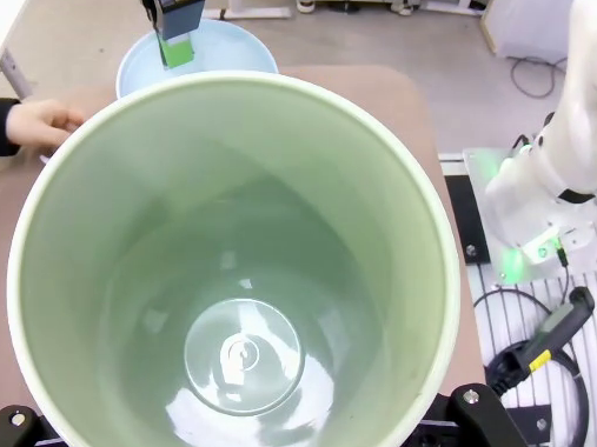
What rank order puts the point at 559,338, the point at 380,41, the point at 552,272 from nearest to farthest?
the point at 559,338 → the point at 552,272 → the point at 380,41

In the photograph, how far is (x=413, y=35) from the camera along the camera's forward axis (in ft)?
6.143

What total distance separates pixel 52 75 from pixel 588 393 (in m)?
2.207

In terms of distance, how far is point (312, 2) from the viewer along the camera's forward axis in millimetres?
1862

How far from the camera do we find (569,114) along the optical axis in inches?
17.14

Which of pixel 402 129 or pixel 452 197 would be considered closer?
pixel 402 129

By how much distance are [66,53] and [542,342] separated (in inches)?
85.29

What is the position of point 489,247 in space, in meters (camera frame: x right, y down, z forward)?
(0.296, 0.038, 0.619)

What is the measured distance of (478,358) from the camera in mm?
416

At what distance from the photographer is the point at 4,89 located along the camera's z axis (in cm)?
163.0

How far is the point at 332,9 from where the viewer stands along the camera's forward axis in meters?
1.904

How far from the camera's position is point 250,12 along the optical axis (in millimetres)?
1831

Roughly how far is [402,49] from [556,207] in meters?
1.526

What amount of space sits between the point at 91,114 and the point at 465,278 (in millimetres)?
517

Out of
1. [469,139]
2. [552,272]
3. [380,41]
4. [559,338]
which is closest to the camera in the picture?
[559,338]

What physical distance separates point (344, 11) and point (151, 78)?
1.891 metres

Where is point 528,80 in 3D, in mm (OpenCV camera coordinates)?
(1143, -693, 1822)

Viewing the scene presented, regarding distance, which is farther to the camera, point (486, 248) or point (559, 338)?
point (486, 248)

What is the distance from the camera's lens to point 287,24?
72.45 inches

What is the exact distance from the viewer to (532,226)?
1.845 feet

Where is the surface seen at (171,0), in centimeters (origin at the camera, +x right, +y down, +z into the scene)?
(-6.9, -12.3, 20.6)

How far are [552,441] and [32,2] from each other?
2.930 meters

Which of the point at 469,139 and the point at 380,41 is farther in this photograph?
the point at 380,41
